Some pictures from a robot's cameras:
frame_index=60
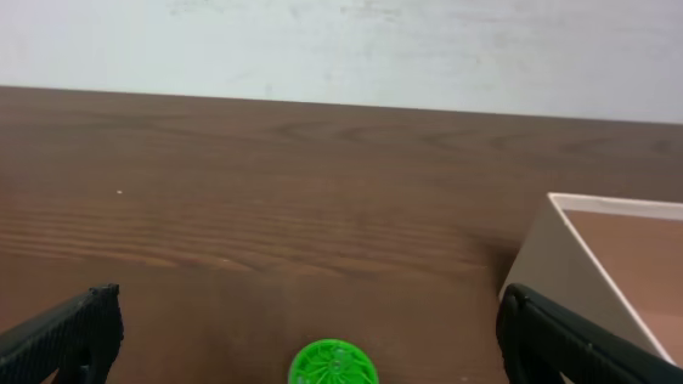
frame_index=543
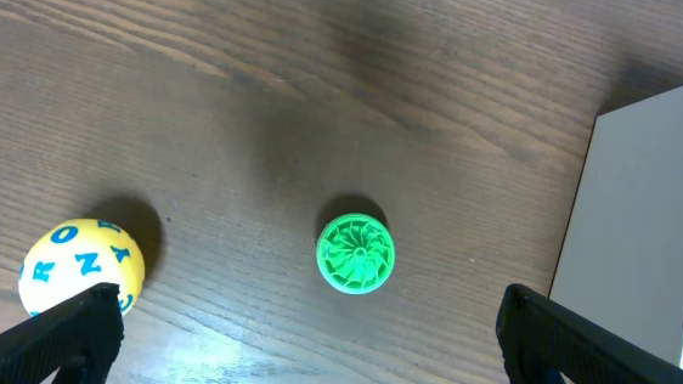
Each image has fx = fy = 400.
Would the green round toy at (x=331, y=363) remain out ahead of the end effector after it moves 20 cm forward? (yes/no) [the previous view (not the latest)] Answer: No.
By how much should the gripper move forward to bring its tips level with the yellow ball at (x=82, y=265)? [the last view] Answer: 9.5 cm.
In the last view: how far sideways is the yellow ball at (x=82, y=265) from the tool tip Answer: 11.9 cm to the left.
